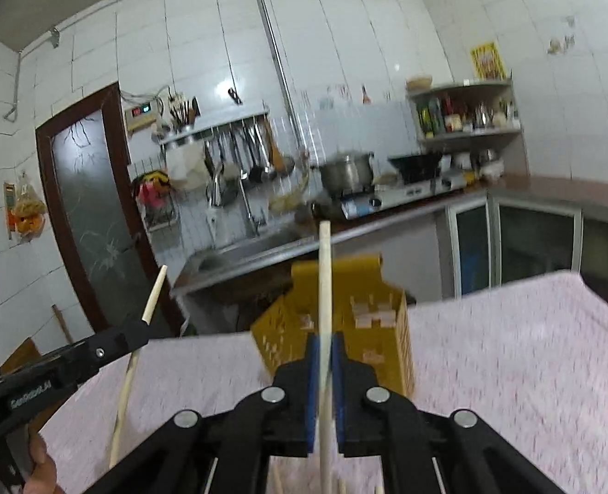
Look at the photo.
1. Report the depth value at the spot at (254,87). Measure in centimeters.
About 139.8 cm.
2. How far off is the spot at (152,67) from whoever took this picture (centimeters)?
About 121.1 cm.
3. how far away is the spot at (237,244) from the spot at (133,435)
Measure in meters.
About 1.103 m.
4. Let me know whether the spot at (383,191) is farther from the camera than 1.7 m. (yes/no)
No.
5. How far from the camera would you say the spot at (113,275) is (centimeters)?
About 139.6 cm.
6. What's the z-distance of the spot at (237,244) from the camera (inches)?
About 53.4 in.
